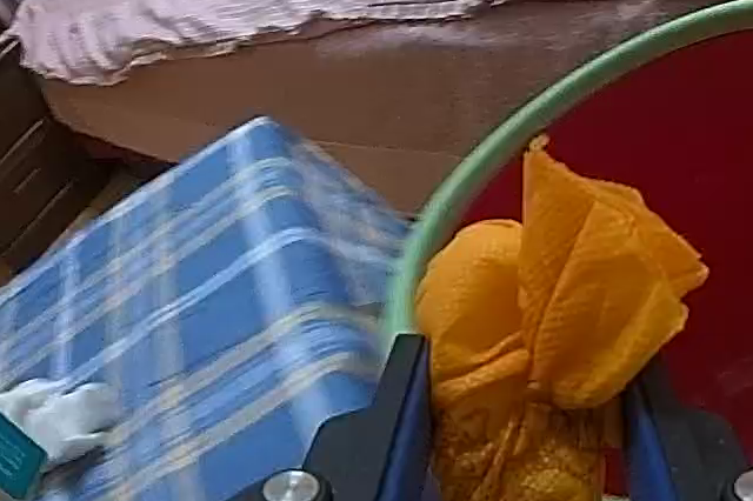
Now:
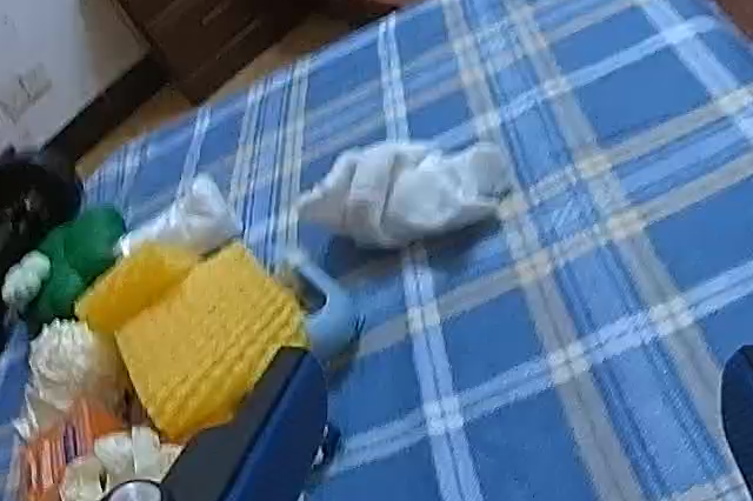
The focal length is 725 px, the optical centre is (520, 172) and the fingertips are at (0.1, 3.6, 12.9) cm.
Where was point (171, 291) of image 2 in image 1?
out of view
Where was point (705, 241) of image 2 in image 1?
[234, 469]
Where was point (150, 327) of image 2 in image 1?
out of view
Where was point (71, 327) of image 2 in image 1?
out of view
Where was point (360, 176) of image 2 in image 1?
[9, 414]
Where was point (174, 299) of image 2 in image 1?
out of view
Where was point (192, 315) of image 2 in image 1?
out of view
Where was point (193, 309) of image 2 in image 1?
out of view
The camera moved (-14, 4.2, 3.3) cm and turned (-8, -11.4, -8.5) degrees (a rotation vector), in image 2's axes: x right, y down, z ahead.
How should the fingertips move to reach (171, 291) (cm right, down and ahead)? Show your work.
Same point in image 1: out of view, so can't triangulate
Depth ≈ 28.6 cm
Right of the camera ≈ -15.2 cm
Down from the camera ≈ 5.2 cm
From the fingertips = (right, down, depth) - fingertips = (-15.2, 5.2, 28.6) - (0.1, 3.6, 12.9) = (-15.3, 1.6, 15.7) cm
If I closed now, would that point be between the fingertips? no
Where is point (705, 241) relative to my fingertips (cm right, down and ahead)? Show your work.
Same point in image 1: (234, 469)
Lens distortion: too large to triangulate
Depth ≈ 25.3 cm
Right of the camera ≈ 6.6 cm
Down from the camera ≈ 2.5 cm
From the fingertips = (right, down, depth) - fingertips = (6.6, 2.5, 25.3) - (0.1, 3.6, 12.9) = (6.5, -1.1, 12.4) cm
If I closed now, would that point be between the fingertips? no
